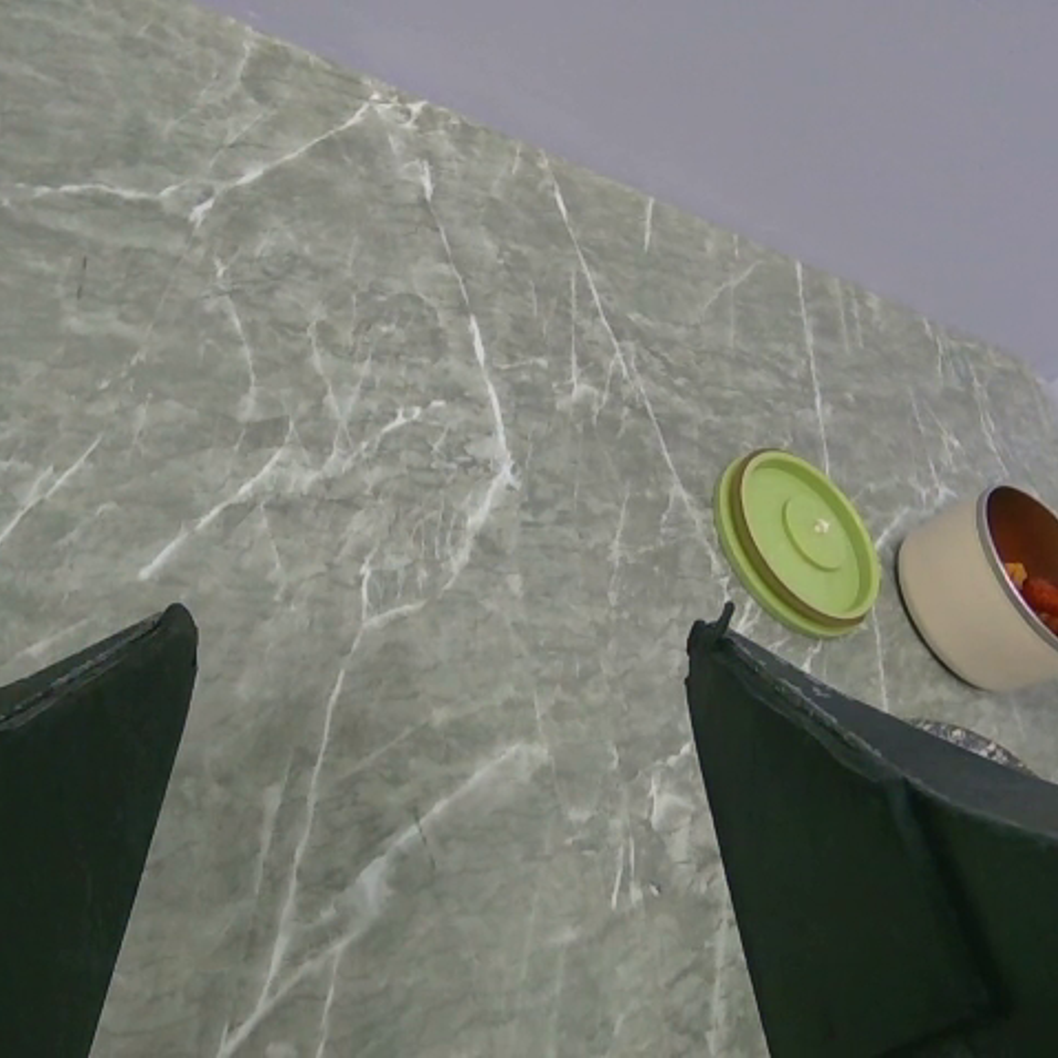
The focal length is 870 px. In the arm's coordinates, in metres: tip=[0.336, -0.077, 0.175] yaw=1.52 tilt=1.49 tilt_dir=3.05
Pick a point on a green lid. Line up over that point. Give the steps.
Green lid: pixel (796, 540)
Where the gripper would land: (198, 845)
Error right in the image ≈ 0.287 m
Error up in the image ≈ 0.199 m
Image right, in the arm's axes = (cos(yaw), sin(yaw)) = (cos(1.52), sin(1.52)) = (0.051, 0.999)
Image up, in the arm's axes = (-sin(yaw), cos(yaw)) = (-0.999, 0.051)
Move = error right × image right + error up × image up = 0.287 × (0.051, 0.999) + 0.199 × (-0.999, 0.051) = (-0.184, 0.297) m
New position = tip + move = (0.336, -0.077) + (-0.184, 0.297) = (0.152, 0.220) m
Distance to move = √((-0.184)² + 0.297²) = 0.349 m
Lined up before moving (within 0.02 m)? 0.349 ≥ 0.02, so no
